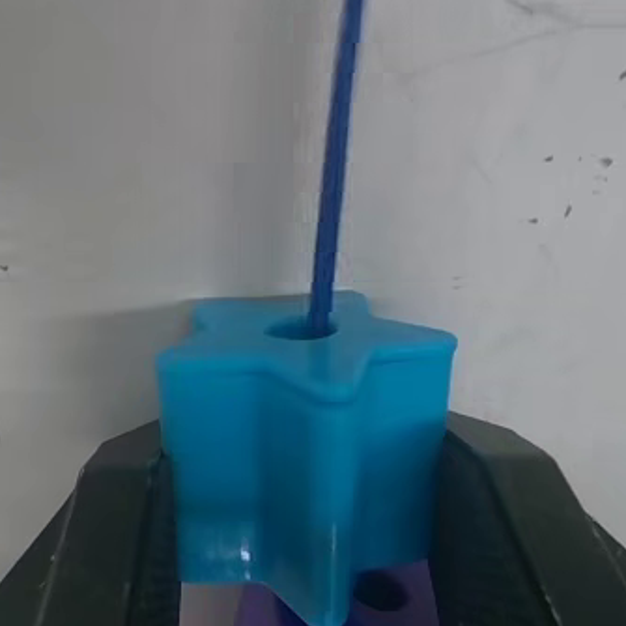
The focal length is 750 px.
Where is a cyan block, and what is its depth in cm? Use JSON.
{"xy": [301, 441], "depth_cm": 7.5}
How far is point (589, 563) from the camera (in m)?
0.065
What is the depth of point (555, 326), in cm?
10.2
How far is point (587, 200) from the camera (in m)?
0.096
